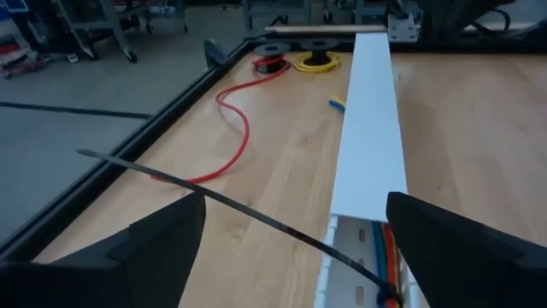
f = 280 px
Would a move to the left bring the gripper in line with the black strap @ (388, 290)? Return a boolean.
false

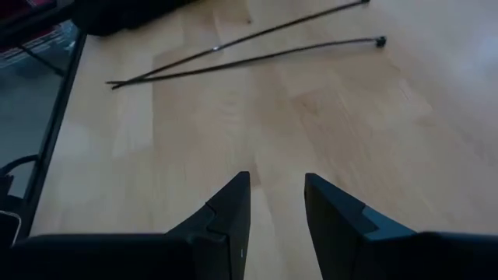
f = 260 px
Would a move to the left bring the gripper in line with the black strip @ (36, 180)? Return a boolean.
true

